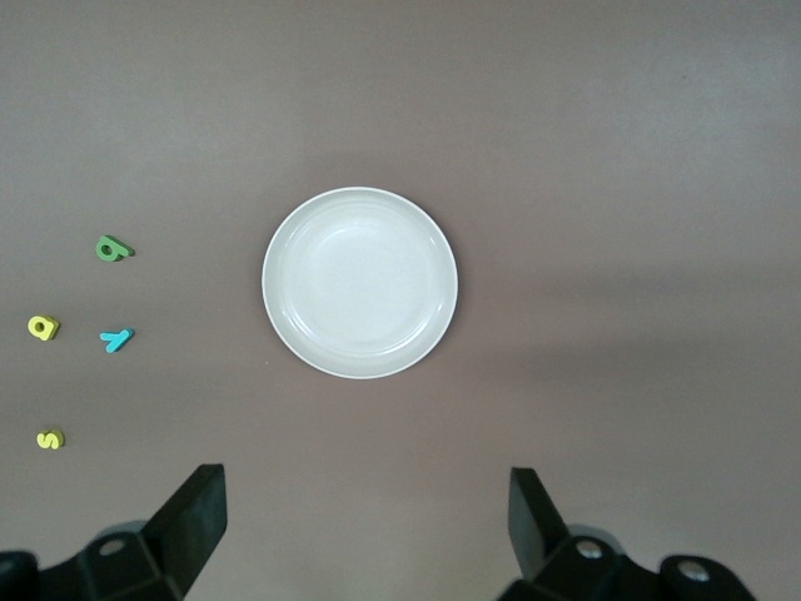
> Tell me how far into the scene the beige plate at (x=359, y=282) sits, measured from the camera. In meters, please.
0.512 meters
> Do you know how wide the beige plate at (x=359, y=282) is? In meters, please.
0.200 meters
